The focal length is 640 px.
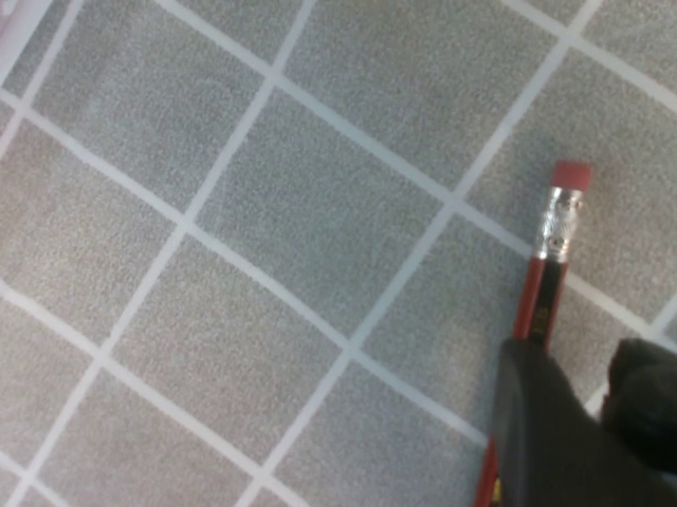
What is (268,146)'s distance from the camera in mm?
143

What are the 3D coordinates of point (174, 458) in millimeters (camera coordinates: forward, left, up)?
(156, 38, -48)

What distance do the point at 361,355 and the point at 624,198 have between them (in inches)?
2.52

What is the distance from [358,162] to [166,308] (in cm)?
5.7

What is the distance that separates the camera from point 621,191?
0.426 ft

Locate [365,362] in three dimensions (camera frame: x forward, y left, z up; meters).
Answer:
(0.144, -0.008, -0.023)

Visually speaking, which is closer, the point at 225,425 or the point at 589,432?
the point at 589,432

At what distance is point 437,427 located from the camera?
142 millimetres

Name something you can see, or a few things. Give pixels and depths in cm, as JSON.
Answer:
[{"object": "pencil", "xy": [553, 254], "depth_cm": 13.0}]

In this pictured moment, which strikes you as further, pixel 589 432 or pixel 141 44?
pixel 141 44

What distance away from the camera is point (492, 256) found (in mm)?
136

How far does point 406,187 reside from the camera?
0.453 ft

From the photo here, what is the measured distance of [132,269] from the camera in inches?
6.02

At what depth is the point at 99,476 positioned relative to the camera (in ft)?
0.527

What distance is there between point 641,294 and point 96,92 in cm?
12.8

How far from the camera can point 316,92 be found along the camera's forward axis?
0.458 feet
